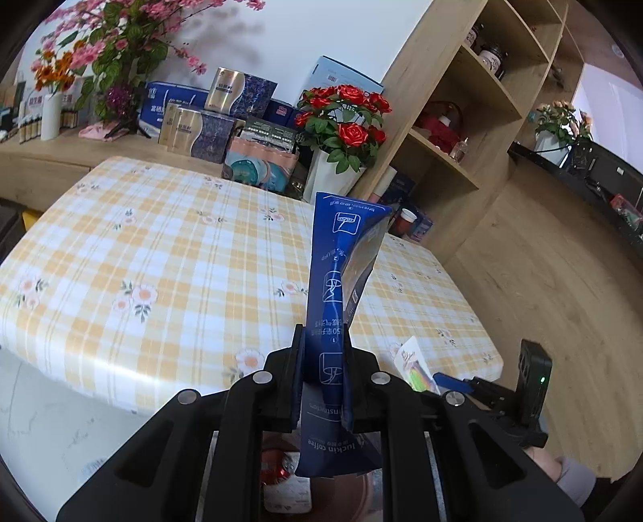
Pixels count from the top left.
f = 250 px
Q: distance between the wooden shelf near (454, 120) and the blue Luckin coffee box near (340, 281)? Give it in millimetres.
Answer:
1133 millimetres
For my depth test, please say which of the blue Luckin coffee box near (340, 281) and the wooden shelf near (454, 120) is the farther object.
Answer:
the wooden shelf
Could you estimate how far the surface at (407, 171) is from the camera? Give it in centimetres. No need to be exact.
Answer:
106 centimetres
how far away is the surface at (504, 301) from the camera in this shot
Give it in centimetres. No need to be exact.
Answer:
72 centimetres
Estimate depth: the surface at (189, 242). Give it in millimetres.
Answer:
385 millimetres
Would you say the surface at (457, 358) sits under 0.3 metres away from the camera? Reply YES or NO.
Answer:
NO
